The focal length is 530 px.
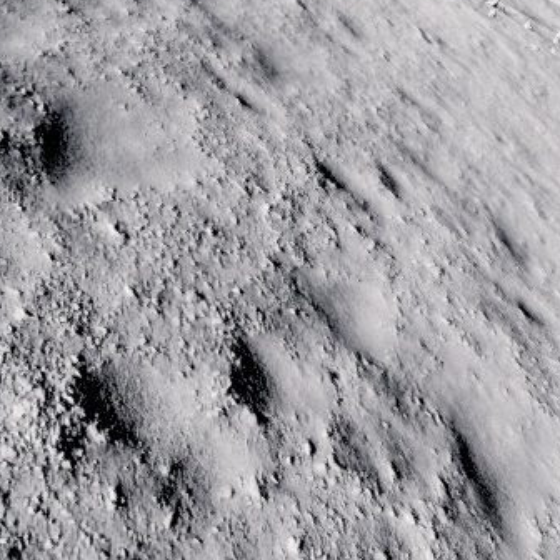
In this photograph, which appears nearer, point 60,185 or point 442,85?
point 60,185

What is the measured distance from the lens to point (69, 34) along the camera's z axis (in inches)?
212

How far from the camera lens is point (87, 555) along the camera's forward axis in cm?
238

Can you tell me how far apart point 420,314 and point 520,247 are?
308 centimetres

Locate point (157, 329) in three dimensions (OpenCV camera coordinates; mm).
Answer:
(-814, 324, 3464)

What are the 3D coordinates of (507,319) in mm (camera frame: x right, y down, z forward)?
(2497, 437, 6003)

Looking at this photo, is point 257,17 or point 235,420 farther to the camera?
point 257,17

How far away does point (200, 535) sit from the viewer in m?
2.72

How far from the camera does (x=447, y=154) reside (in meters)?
8.54

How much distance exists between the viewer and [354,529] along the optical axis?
3254mm

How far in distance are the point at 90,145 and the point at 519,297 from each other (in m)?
5.07

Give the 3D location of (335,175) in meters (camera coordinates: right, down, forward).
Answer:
(0.63, -1.21, 6.29)

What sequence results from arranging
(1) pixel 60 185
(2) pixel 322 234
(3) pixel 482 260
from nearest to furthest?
(1) pixel 60 185 < (2) pixel 322 234 < (3) pixel 482 260

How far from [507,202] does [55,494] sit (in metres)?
7.74

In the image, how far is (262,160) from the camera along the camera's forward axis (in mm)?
5695

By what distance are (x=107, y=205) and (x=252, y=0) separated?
657 centimetres

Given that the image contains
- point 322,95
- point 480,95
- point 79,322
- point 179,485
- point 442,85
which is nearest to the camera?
point 179,485

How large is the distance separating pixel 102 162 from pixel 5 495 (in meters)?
2.76

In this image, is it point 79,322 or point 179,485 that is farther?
point 79,322

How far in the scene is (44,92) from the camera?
14.8ft

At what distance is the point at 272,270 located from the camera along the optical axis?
4536 millimetres

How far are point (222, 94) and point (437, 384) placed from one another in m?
4.03

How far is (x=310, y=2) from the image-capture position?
10.7 metres
